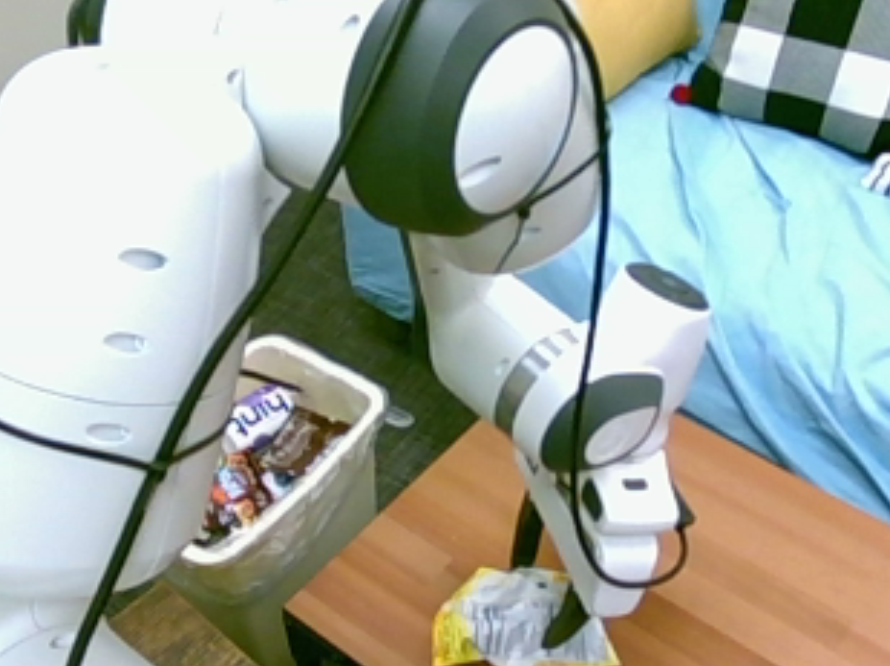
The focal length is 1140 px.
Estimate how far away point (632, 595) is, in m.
0.884
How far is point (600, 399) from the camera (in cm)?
76.1
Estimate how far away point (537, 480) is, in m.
0.992
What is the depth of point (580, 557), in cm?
91.1
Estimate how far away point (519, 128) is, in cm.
40.3
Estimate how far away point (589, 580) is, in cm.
89.6
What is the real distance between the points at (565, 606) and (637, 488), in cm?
14.1
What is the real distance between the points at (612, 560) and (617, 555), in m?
0.006
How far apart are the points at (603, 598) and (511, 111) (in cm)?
54.6
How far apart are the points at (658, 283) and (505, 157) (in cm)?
42.1
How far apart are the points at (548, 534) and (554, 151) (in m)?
0.634
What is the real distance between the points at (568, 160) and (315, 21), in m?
0.182
